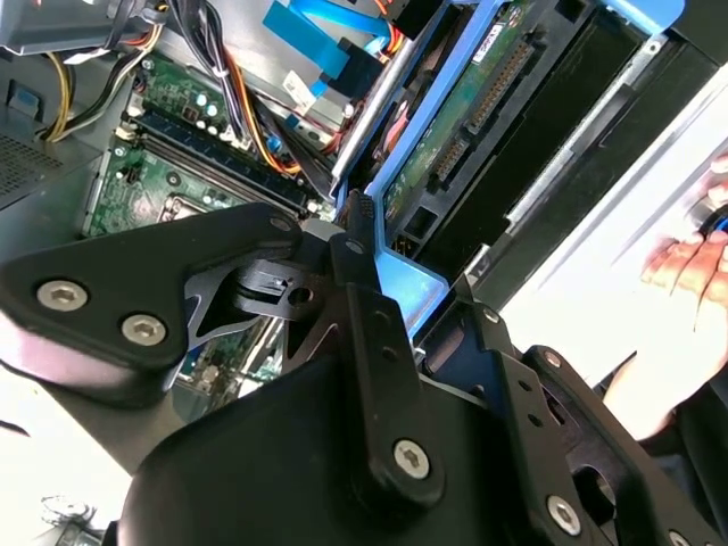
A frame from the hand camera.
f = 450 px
What's the 3D distance point [673, 440] to point [455, 352] (centimeters)? Leave out the unit. Answer: 61.9
What's the 3D distance point [123, 360] to point [314, 113] (centimeters)? Leave out the unit. Answer: 25.9
What's the 3D distance point [600, 458] to point [118, 404] (centimeters)? Leave out the unit. Answer: 9.6
From the camera, how far is point [600, 458] (centimeters)? Leave out the unit. Answer: 9.8
depth from camera for point [123, 360]
(Unit: centimeters) Leave out the unit. Answer: 6.3
Which object lies further away from the lens, point [314, 113] or point [673, 440]? Answer: point [673, 440]
Checking: how far is point [118, 404] from my camera right now (centimeters)? Leave out the unit. Answer: 6.7
What depth would a depth sensor at the camera report for point [164, 390] (centimeters)? Leave out the unit. Answer: 7.0
